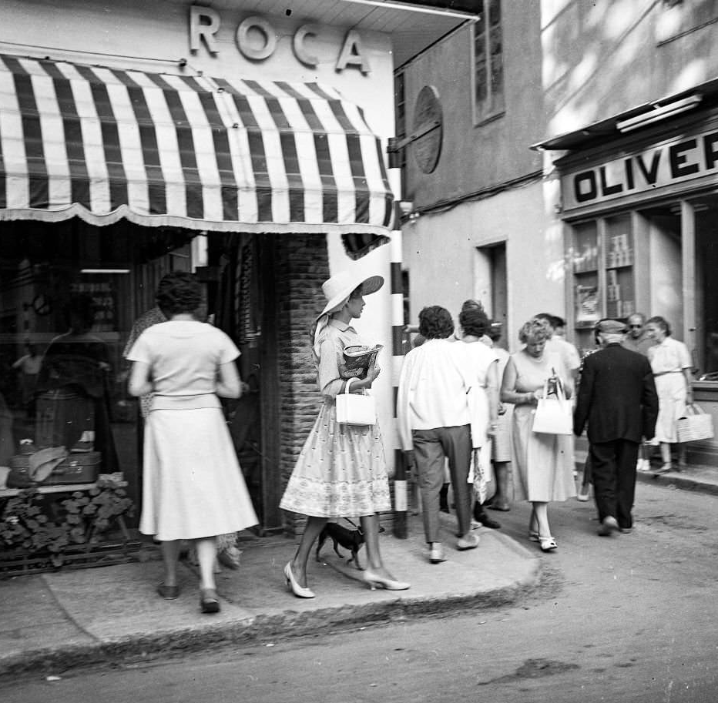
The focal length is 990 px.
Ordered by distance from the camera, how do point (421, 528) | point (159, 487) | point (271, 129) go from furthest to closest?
point (421, 528) > point (271, 129) > point (159, 487)

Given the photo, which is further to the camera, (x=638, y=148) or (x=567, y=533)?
(x=638, y=148)

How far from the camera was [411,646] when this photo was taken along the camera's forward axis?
17.7 feet

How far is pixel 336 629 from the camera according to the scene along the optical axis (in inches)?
227

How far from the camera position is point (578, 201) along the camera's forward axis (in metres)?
14.2

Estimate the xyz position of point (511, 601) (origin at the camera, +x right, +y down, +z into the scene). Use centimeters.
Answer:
(97, 160, 633)

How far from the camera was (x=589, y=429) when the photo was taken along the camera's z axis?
827 cm

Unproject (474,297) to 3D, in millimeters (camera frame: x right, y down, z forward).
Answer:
(2011, -941, 17327)

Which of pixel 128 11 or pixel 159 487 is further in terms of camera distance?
pixel 128 11

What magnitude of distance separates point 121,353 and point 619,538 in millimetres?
4345

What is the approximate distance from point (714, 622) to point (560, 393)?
7.76 ft

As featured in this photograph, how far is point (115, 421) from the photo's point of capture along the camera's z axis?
299 inches

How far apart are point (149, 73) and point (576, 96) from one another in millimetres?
8472

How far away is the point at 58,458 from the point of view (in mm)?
7295

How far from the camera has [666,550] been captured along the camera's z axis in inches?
308

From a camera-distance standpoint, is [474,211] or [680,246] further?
[474,211]

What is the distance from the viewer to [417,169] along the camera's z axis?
19.0 metres

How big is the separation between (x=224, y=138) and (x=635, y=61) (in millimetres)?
8043

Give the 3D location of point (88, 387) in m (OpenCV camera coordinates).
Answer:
(-2.05, 0.28, 7.55)

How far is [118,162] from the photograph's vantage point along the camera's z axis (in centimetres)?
633

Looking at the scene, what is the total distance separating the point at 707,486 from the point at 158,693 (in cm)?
755

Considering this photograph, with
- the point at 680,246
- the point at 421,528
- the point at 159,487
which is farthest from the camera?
the point at 680,246

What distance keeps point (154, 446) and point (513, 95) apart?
38.6ft
